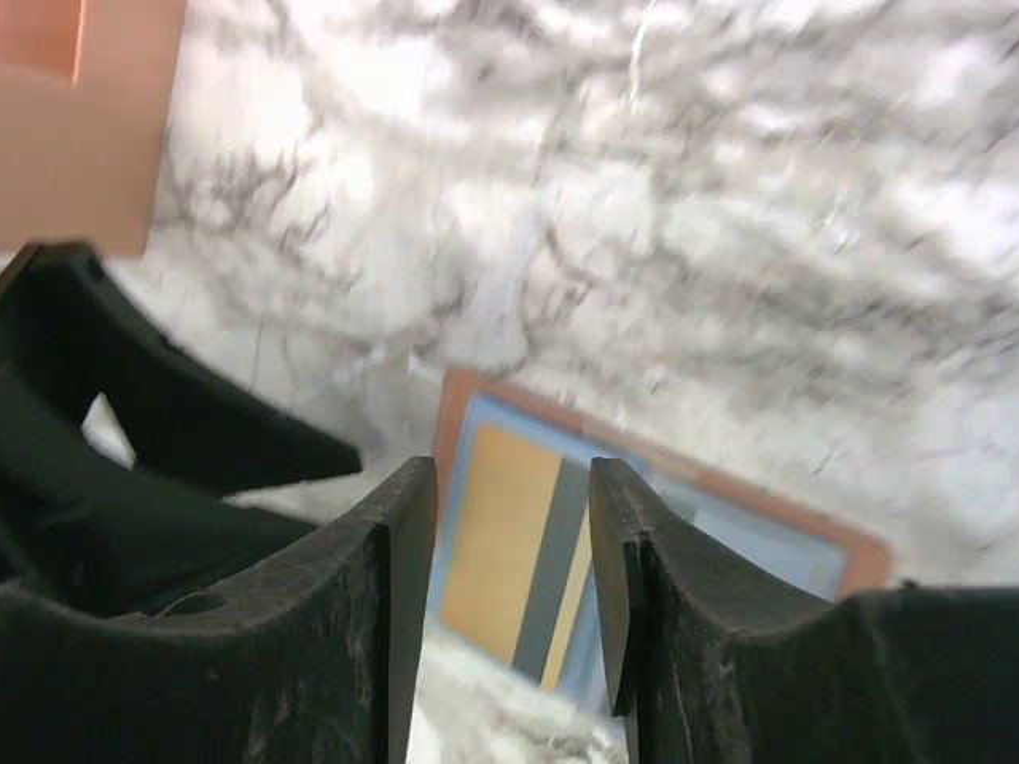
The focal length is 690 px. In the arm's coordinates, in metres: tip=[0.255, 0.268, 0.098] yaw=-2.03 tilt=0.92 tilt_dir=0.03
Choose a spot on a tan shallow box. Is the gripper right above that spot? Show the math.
Tan shallow box: at (46, 72)
Going straight down, the gripper lands at: (664, 420)
Error right in the image ≈ -0.254 m
Error up in the image ≈ 0.139 m
Image right, in the arm's axes = (cos(yaw), sin(yaw)) = (cos(-2.03), sin(-2.03)) = (-0.443, -0.896)
Image up, in the arm's axes = (-sin(yaw), cos(yaw)) = (0.896, -0.443)
Move = error right × image right + error up × image up = -0.254 × (-0.443, -0.896) + 0.139 × (0.896, -0.443) = (0.237, 0.166) m
Goal = tip + move = (0.255, 0.268) + (0.237, 0.166) = (0.492, 0.434) m
Distance to move = √(0.237² + 0.166²) = 0.289 m
Lined up (within 0.02 m)? 0.289 ≥ 0.02, so no
